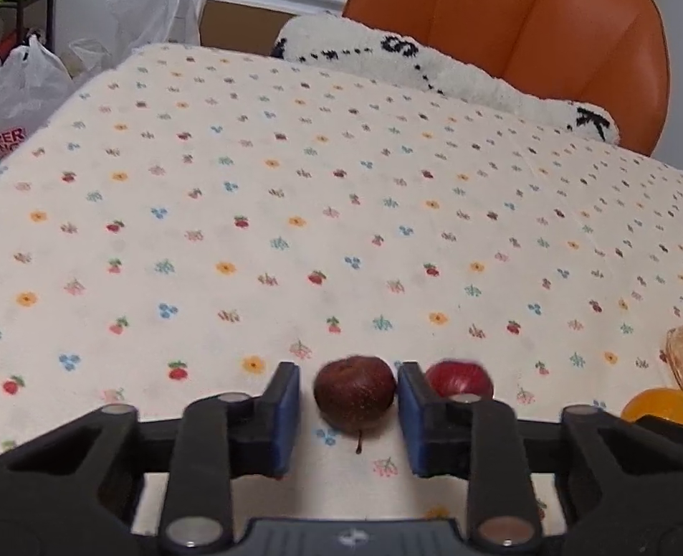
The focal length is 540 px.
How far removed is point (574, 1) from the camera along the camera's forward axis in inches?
25.11

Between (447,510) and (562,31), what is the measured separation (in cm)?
71.5

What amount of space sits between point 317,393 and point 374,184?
14.9cm

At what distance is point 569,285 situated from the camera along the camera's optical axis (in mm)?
256

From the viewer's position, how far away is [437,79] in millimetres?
637

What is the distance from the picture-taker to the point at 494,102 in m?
0.641

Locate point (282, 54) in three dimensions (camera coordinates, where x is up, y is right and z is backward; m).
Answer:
(0.290, -0.078, -0.653)

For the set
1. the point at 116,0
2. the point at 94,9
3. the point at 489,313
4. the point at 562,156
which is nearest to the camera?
the point at 489,313

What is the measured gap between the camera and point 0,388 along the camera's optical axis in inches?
5.65

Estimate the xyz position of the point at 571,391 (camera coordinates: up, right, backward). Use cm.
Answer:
(-4.7, 9.4, -20.2)

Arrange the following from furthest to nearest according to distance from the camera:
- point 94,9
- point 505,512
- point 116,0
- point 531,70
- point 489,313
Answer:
point 94,9 → point 116,0 → point 531,70 → point 489,313 → point 505,512

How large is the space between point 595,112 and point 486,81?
0.150 meters

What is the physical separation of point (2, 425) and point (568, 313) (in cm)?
23.8

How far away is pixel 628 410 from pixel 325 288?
0.129m

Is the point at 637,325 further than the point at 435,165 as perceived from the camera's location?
No

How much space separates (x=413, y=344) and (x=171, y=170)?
0.472ft

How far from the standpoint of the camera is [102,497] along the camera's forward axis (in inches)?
2.76

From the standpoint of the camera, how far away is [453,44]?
711 millimetres

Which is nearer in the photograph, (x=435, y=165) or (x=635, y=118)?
(x=435, y=165)

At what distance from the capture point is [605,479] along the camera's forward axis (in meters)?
0.069

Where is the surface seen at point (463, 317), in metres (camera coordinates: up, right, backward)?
(-0.017, 0.051, -0.222)

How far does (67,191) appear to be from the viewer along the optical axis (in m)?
0.220

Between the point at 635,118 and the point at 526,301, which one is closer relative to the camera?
the point at 526,301
